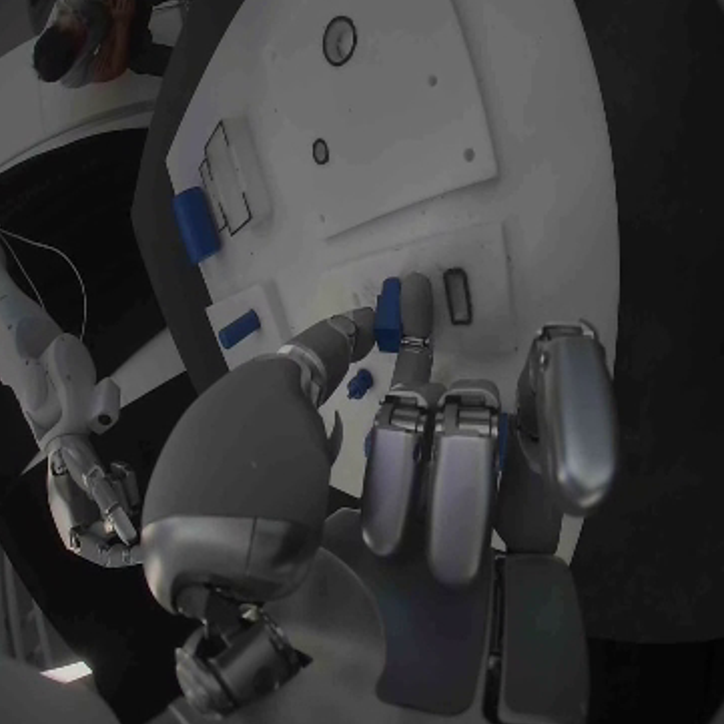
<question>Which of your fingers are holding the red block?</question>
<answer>The block is blue, held between thumb and a finger</answer>
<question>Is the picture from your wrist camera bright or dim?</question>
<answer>Rather dim</answer>
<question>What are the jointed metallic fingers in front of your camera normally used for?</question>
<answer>Grasping and handling objects</answer>
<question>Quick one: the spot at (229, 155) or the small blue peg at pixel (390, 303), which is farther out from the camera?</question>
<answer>The spot at (229, 155)</answer>
